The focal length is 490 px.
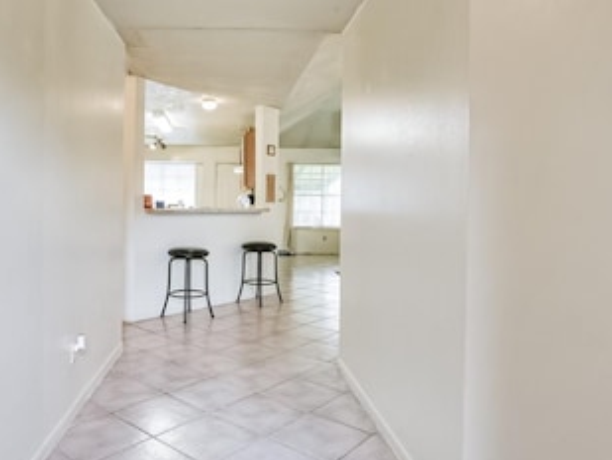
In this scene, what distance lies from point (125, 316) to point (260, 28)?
2.92 m

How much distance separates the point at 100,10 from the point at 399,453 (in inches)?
116

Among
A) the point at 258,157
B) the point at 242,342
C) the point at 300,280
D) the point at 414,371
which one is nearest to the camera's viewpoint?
the point at 414,371

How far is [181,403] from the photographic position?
2.83m

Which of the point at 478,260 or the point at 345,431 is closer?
the point at 478,260

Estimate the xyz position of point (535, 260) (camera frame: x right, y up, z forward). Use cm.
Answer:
(68, -9, 165)

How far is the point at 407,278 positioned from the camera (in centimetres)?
229

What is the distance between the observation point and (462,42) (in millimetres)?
1755

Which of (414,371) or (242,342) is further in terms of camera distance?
(242,342)

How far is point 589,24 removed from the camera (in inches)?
59.5

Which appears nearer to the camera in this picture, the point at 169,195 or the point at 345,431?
the point at 345,431

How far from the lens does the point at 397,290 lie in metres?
2.43

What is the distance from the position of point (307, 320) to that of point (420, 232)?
3054mm

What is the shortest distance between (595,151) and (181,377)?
268cm

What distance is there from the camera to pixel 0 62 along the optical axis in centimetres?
155

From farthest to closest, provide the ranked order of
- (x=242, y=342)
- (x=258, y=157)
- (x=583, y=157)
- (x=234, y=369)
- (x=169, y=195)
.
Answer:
(x=169, y=195) > (x=258, y=157) > (x=242, y=342) > (x=234, y=369) > (x=583, y=157)

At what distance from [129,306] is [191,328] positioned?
66 centimetres

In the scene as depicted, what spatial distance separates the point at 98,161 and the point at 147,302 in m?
2.16

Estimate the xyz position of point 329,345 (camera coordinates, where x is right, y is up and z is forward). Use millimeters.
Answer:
(145, -944, 4189)

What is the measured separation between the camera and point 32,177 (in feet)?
6.10

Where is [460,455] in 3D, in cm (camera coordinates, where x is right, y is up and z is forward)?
(51, -77, 185)

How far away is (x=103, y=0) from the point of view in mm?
2717

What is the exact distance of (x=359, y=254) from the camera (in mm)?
3076
